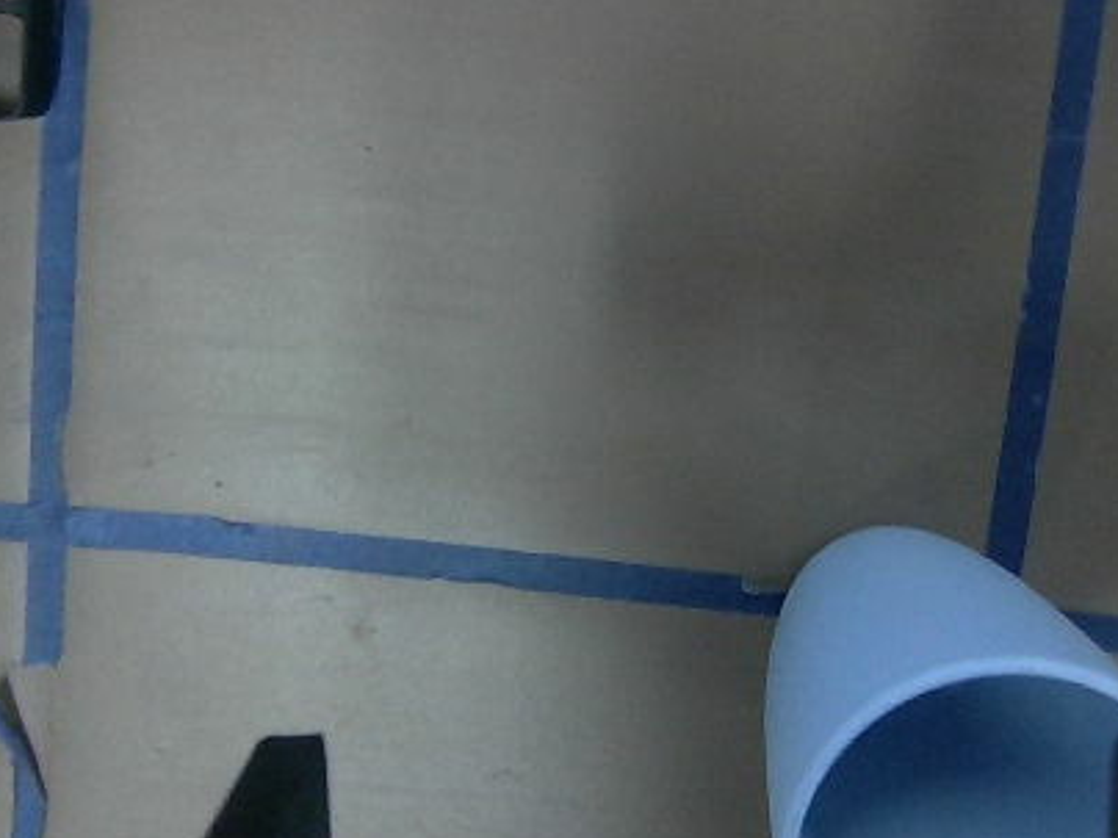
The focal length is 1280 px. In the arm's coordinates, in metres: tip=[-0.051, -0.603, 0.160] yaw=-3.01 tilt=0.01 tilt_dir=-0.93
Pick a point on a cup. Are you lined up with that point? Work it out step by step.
Cup: pixel (975, 833)
Where the gripper would land: (667, 467)
Gap right in the picture ≈ 0.067 m
Gap up in the picture ≈ -0.076 m
Picture right, in the arm's axes = (cos(yaw), sin(yaw)) = (cos(-3.01), sin(-3.01)) = (-0.991, -0.131)
Picture up, in the arm's axes = (-sin(yaw), cos(yaw)) = (0.131, -0.991)
Move = gap right × picture right + gap up × picture up = 0.067 × (-0.991, -0.131) + (-0.076) × (0.131, -0.991) = (-0.076, 0.067) m
Goal = tip + move = (-0.051, -0.603) + (-0.076, 0.067) = (-0.127, -0.536) m
Distance to move = √((-0.076)² + 0.067²) = 0.101 m
Lined up (within 0.02 m)? 0.101 ≥ 0.02, so no
